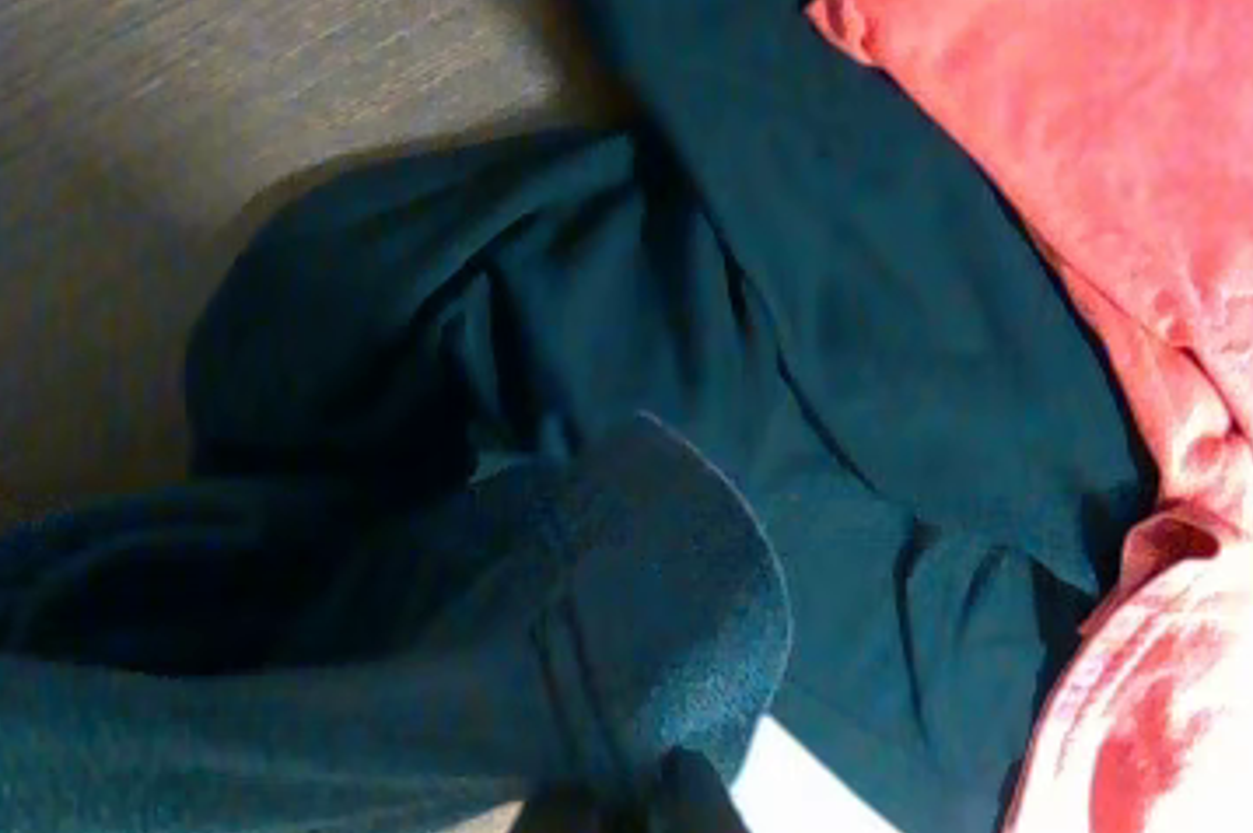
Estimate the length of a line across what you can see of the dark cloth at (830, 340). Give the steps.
Physical span ≈ 22.3 cm
Edge pixels: (473, 149), (1145, 510)
Span in pixels = √((1145 − 473)² + (510 − 149)²) = 763 px
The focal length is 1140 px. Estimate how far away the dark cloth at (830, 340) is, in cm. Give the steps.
Depth = focal length × physical span / span in pixels = 1140 × 22.3 / 763 = 33.3 cm
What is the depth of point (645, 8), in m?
0.289
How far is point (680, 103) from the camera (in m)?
0.294
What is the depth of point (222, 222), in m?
0.305
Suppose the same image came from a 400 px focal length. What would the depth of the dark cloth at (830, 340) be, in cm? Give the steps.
Depth = focal length × physical span / span in pixels = 400 × 22.3 / 763 = 11.7 cm
